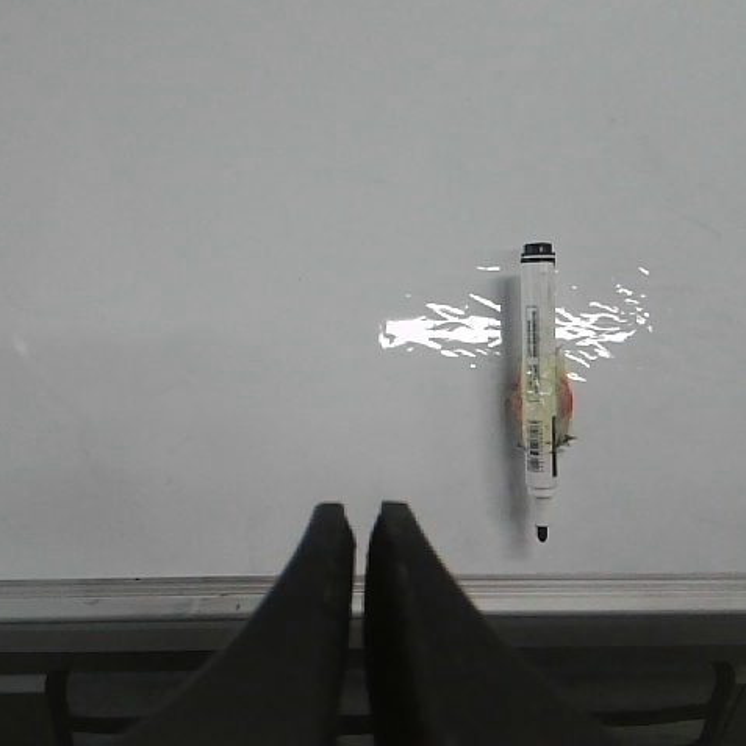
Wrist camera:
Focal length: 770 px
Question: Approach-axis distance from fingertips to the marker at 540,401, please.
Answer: 8.5 inches

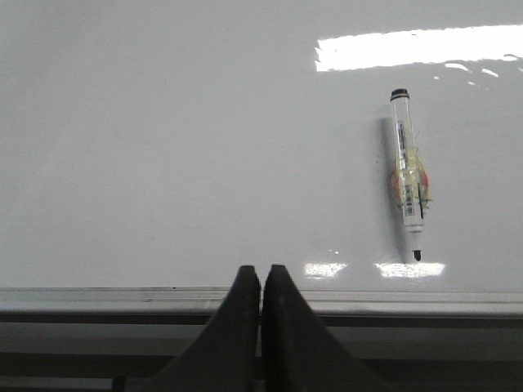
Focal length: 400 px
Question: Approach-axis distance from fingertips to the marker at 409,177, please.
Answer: 7.7 inches

